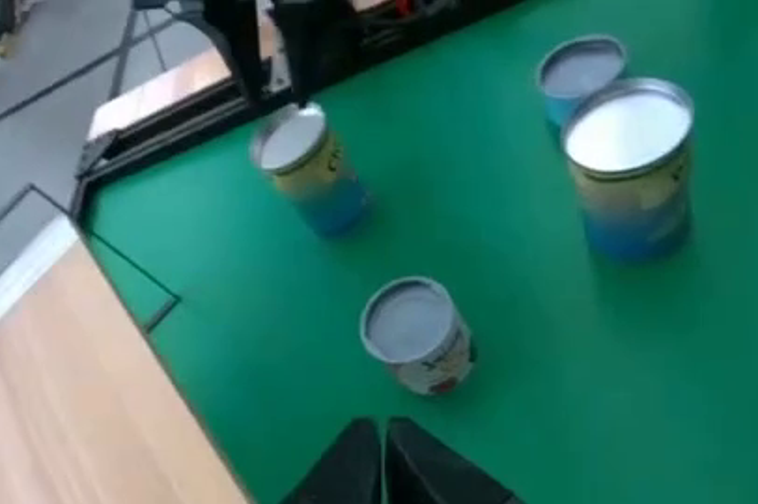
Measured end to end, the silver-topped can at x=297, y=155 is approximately 113 mm.
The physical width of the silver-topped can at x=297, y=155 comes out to 60 mm.
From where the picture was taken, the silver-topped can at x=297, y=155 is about 470 mm away.
